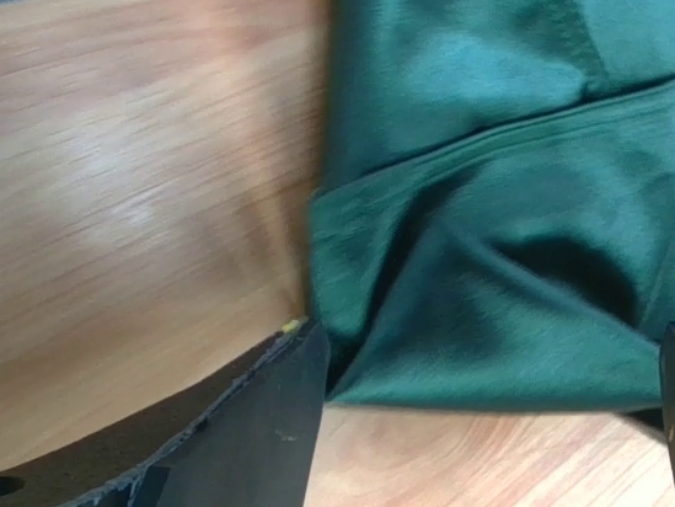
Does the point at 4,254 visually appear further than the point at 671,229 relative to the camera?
No

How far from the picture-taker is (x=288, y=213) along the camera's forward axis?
0.550 feet

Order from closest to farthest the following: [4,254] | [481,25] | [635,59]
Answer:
[4,254], [481,25], [635,59]

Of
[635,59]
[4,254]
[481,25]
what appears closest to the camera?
[4,254]

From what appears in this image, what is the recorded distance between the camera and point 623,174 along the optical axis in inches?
8.58

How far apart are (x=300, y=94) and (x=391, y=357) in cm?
6.0

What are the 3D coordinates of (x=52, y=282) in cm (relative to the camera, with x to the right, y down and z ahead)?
(-4.6, 0.5, 14.5)

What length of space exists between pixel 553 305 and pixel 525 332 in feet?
0.038

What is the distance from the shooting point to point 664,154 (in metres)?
0.227

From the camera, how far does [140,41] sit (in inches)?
5.84

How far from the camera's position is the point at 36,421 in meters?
0.146

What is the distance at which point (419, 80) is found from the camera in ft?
0.584

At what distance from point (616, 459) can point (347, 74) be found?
0.149m

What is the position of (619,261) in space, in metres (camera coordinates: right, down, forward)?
(0.080, 0.002, 0.218)

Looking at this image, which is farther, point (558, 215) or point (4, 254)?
point (558, 215)

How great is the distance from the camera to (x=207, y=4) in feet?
0.505

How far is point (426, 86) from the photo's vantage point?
0.179 metres

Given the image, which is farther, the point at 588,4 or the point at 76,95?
the point at 588,4

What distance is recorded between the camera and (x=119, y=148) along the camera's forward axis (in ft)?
0.488

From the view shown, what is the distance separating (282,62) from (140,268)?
0.048 meters

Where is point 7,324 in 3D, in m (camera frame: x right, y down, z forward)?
(-0.052, 0.011, 0.142)

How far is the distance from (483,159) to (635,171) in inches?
2.28
